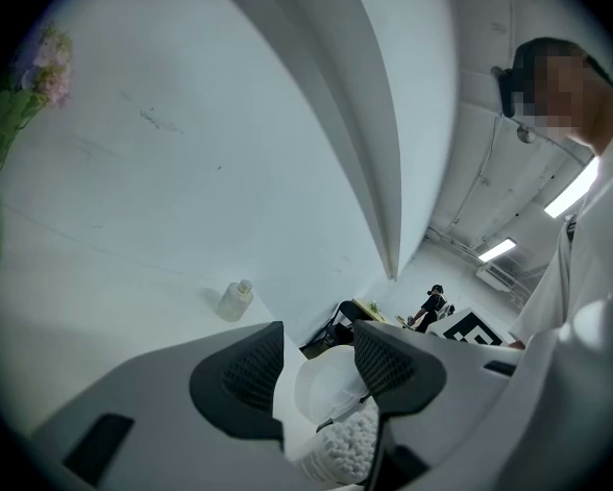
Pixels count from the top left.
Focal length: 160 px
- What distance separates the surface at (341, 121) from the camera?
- 17.5 inches
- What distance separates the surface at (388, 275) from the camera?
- 119.4 inches
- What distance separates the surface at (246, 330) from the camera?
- 3.3 inches
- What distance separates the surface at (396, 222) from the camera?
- 40.2 inches
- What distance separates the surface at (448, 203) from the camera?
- 89.6 inches
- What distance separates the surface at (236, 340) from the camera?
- 2.8 inches
